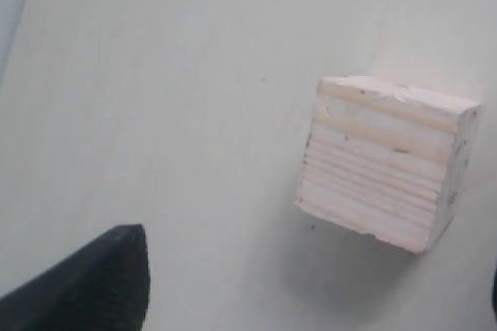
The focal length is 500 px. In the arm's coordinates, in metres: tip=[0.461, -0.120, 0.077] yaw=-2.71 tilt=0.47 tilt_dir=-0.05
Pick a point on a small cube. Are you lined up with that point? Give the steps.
Small cube: pixel (389, 145)
Spot straight below the gripper: (390, 207)
Offset right in the image ≈ -0.002 m
Offset up in the image ≈ 0.021 m
Image right, in the arm's axes = (cos(yaw), sin(yaw)) = (cos(-2.71), sin(-2.71)) = (-0.908, -0.418)
Image up, in the arm's axes = (-sin(yaw), cos(yaw)) = (0.418, -0.908)
Move = offset right · image right + offset up · image up = -0.002 · (-0.908, -0.418) + 0.021 · (0.418, -0.908) = (0.011, -0.018) m
Target = tip + move = (0.461, -0.120) + (0.011, -0.018) = (0.472, -0.138) m
Length of the move = √(0.011² + (-0.018)²) = 0.021 m
Lined up (within 0.02 m)? 0.021 ≥ 0.02, so no
